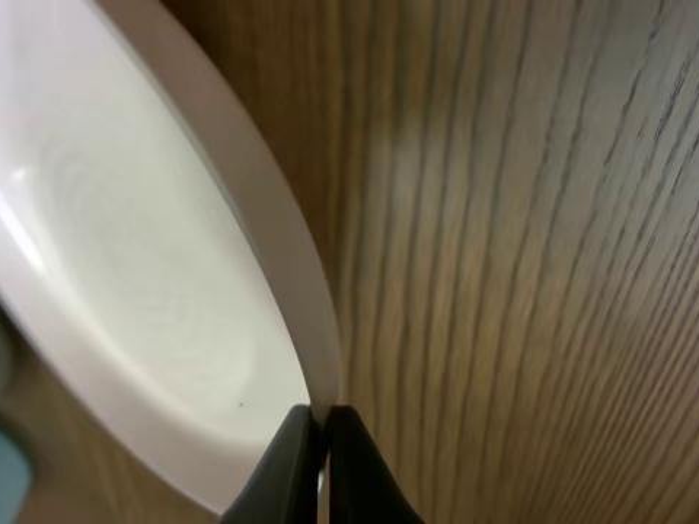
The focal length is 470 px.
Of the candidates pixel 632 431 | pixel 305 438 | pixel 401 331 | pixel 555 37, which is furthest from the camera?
pixel 632 431

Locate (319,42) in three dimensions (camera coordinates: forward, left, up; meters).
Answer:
(0.137, 0.009, 0.064)

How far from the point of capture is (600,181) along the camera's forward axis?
0.503ft

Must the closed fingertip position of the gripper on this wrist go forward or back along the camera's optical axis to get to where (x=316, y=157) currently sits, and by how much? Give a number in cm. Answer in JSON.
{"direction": "forward", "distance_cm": 6.2}

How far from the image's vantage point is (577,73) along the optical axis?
0.137m

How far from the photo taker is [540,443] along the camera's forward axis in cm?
22.8

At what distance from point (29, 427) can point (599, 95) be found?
327 millimetres

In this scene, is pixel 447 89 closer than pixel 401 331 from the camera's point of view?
Yes

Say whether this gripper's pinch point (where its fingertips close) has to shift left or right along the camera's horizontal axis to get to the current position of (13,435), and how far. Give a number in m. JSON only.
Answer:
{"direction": "left", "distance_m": 0.200}

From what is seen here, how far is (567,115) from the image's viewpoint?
143mm

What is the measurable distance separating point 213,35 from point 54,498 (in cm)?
33.8

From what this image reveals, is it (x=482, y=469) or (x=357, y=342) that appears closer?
(x=357, y=342)

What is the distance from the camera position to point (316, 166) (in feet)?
0.521

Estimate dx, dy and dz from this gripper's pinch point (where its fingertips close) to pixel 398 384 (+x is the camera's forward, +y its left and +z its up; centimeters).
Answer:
(11.9, -2.8, -2.1)

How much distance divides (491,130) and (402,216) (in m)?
0.040

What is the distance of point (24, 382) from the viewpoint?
24.4cm

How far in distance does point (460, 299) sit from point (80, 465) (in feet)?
0.860

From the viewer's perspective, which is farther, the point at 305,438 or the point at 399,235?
the point at 399,235

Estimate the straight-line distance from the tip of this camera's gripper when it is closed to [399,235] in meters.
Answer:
0.092

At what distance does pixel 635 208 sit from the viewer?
15.8 centimetres

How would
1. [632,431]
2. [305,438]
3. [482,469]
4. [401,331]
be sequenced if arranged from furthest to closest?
[482,469] → [632,431] → [401,331] → [305,438]

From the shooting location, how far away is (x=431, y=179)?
15.8 cm

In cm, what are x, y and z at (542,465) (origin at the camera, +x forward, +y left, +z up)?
(23.7, -9.4, -9.9)

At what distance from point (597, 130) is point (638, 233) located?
4.1 cm

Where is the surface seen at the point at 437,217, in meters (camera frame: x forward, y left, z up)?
(0.165, -0.030, 0.015)

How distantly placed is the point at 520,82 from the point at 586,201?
46mm

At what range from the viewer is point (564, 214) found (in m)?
0.161
